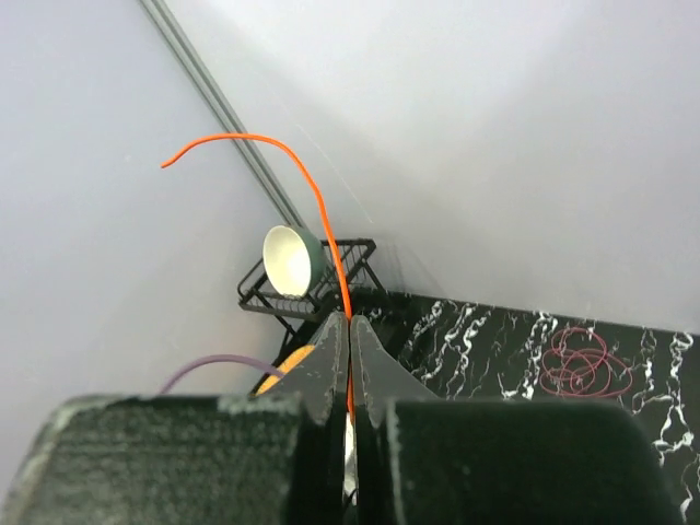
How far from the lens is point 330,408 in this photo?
72 mm

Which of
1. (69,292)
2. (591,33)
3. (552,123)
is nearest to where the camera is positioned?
(591,33)

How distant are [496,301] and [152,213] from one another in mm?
711

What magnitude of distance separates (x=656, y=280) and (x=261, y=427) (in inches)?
30.63

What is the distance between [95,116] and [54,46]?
11.6 centimetres

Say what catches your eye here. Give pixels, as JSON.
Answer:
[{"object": "orange wire", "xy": [323, 209]}]

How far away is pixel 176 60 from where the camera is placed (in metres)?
0.833

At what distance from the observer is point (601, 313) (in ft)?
2.509

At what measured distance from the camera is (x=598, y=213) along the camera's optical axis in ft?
2.031

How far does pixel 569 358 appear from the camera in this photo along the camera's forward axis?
0.752 meters

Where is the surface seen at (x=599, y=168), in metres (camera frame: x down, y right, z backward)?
(-0.132, 0.329, -0.569)

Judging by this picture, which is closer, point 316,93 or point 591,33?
point 591,33

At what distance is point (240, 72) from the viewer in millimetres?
801

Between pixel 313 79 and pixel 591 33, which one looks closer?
pixel 591 33

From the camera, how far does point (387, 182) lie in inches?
31.48

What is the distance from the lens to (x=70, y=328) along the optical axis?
733 millimetres

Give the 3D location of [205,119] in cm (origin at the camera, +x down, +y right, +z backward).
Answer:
(-30.5, -30.9, -88.2)

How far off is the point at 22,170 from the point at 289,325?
59.5cm
